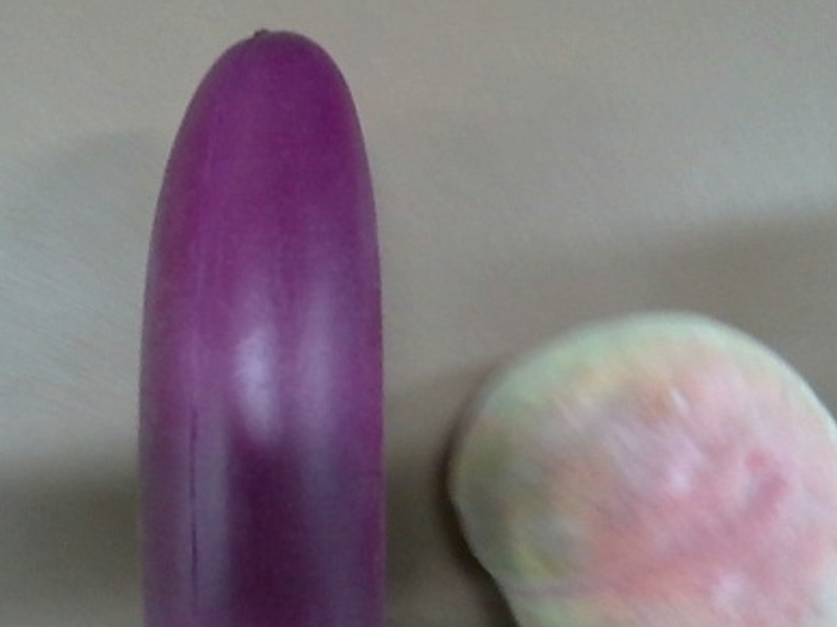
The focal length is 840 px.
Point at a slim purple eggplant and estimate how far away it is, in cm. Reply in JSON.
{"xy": [262, 375], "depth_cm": 10.5}
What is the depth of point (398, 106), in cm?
18.8
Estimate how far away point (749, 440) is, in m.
0.148
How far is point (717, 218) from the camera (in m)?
0.208
